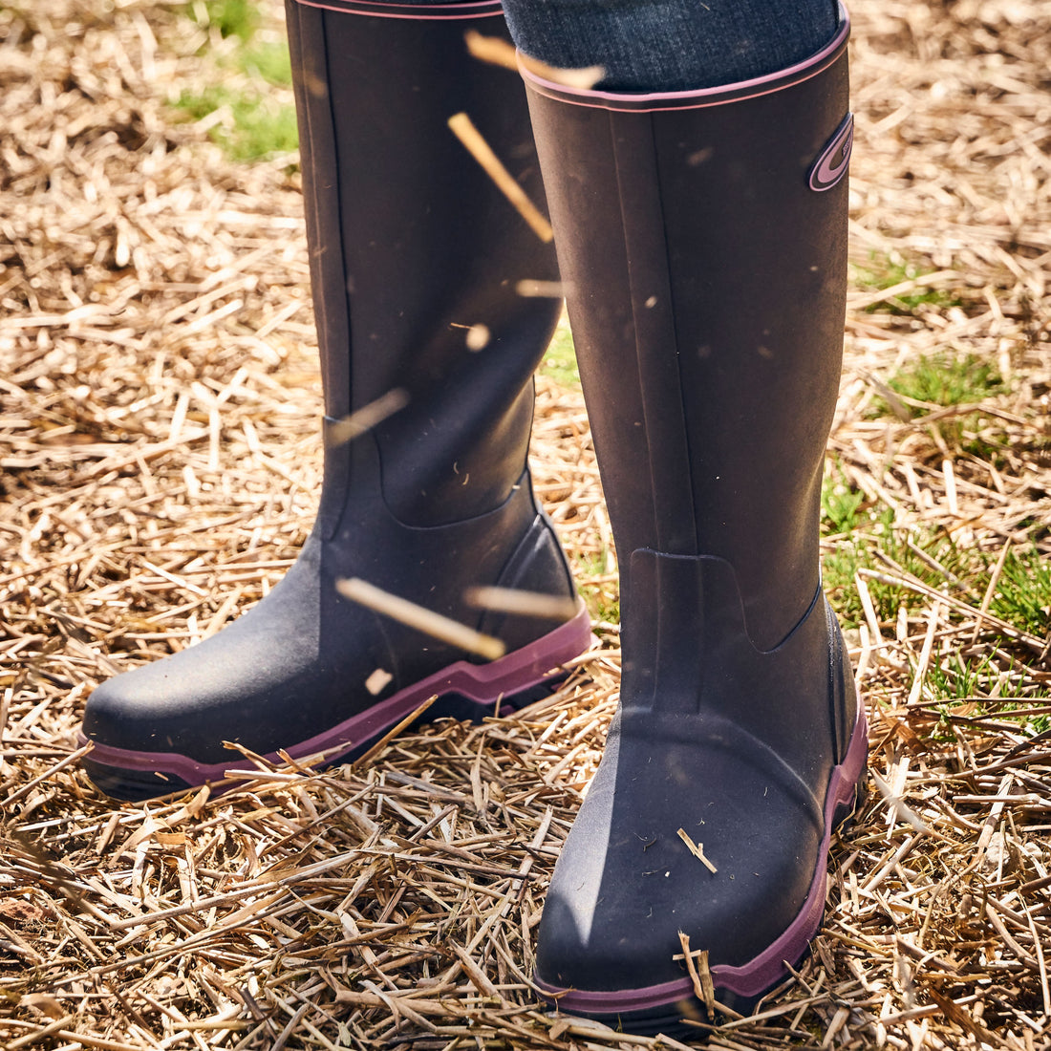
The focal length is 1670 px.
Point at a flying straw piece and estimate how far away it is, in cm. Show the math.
Pixel: (421, 619)
Endpoints: (337, 581), (504, 653)
Span in the image = √((504 − 337)² + (653 − 581)²) = 182 px
Actual span ≈ 9.3 cm
Depth = focal length × actual span / span in the image = 1670 × 9.3 / 182 = 85.3 cm
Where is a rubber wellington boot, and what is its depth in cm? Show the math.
Pixel: (708, 528)
Endpoints: (701, 1015), (716, 87)
Span in the image = √((716 − 701)² + (1015 − 87)²) = 928 px
Actual span ≈ 38.0 cm
Depth = focal length × actual span / span in the image = 1670 × 38.0 / 928 = 68.4 cm
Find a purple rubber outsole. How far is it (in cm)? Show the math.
Pixel: (388, 711)
Endpoints: (94, 761), (586, 648)
Span in the image = √((586 − 94)² + (761 − 648)²) = 505 px
Actual span ≈ 26.5 cm
Depth = focal length × actual span / span in the image = 1670 × 26.5 / 505 = 87.6 cm
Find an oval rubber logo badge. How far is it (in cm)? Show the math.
Pixel: (833, 158)
Endpoints: (818, 190), (852, 114)
Span in the image = √((852 − 818)² + (190 − 114)²) = 83 px
Actual span ≈ 3.3 cm
Depth = focal length × actual span / span in the image = 1670 × 3.3 / 83 = 66.4 cm
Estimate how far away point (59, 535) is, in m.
1.072
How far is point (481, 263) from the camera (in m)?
0.808
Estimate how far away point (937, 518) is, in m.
1.036
